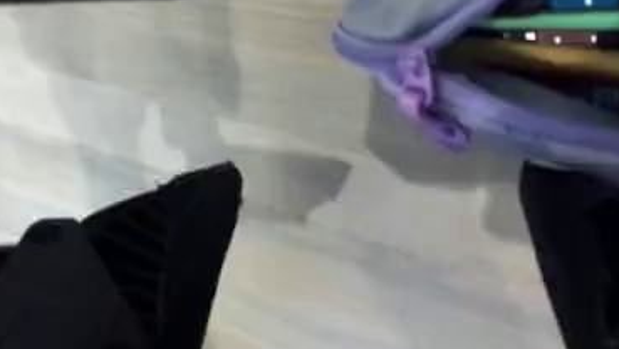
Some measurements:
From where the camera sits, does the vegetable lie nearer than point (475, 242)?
I don't see the vegetable anywhere in the frame.
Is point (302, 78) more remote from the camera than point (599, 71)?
yes
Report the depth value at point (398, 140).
12.0in
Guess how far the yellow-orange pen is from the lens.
8.4in
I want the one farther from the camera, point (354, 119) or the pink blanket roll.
This image doesn't seem to have a pink blanket roll in it.
